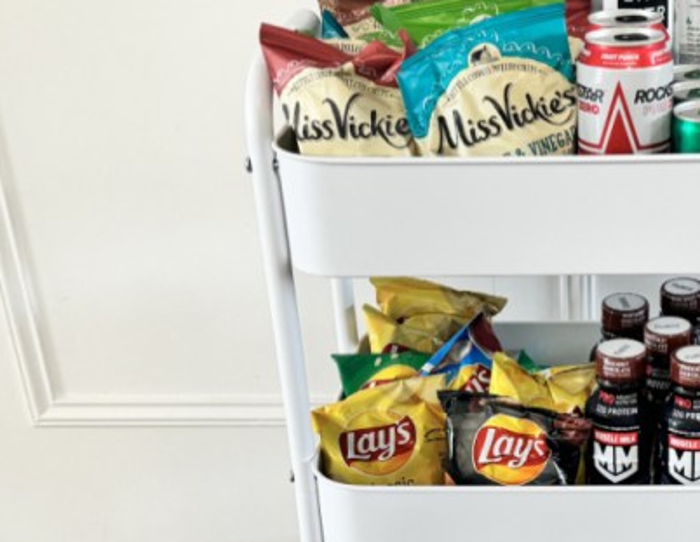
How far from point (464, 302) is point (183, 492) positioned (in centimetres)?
55

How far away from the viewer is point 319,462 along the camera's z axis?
108cm

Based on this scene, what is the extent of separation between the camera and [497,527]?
3.38ft

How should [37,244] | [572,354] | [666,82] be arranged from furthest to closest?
1. [37,244]
2. [572,354]
3. [666,82]

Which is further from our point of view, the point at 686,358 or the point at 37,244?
the point at 37,244

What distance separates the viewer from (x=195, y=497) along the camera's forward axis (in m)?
1.59

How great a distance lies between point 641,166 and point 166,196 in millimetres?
675

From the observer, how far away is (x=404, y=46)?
1022mm

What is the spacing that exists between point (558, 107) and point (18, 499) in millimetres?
985

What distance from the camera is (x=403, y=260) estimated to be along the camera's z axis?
97 centimetres

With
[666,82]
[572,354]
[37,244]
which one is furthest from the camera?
[37,244]

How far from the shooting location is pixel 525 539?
1.03 metres

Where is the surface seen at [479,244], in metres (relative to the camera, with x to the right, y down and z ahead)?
(0.10, -0.02, 0.95)

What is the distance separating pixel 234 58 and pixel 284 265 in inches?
15.5

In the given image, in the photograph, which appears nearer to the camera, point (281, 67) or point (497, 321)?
point (281, 67)

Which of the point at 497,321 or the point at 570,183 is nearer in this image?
the point at 570,183

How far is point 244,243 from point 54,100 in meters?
0.25

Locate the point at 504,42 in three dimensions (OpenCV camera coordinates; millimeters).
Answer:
(116, -170, 941)

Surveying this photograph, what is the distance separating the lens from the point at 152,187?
1436 mm

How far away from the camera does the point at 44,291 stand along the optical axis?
151cm

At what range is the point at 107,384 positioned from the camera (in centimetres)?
155

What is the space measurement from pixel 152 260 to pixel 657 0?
702 mm

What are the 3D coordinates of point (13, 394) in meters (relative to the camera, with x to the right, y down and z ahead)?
(-0.40, 0.15, 1.57)
